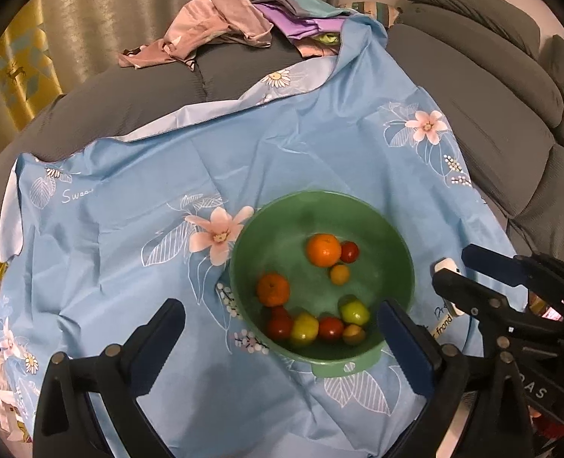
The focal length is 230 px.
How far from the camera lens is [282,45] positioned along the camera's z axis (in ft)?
1.53

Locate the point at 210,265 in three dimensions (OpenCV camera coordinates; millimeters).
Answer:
(-88, 44, 274)

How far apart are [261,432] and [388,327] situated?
0.20 meters

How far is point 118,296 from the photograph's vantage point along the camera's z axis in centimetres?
26.6

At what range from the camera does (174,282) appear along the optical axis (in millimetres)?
289

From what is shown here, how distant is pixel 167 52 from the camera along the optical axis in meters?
0.37

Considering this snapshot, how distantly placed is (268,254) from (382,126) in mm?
447

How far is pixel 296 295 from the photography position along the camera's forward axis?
28.7 centimetres

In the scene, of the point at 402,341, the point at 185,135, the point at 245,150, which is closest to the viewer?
the point at 402,341

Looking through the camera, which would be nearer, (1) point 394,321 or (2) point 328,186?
(1) point 394,321

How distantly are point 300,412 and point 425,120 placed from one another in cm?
64.3

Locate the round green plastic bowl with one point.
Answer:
[359, 203]

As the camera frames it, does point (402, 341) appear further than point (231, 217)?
No

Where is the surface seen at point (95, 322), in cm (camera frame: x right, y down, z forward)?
(-28.5, 14.0, 24.4)

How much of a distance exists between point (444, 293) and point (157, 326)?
154mm

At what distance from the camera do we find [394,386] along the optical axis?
21.4 centimetres

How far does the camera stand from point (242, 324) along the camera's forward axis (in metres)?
0.24

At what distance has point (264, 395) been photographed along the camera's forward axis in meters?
0.20
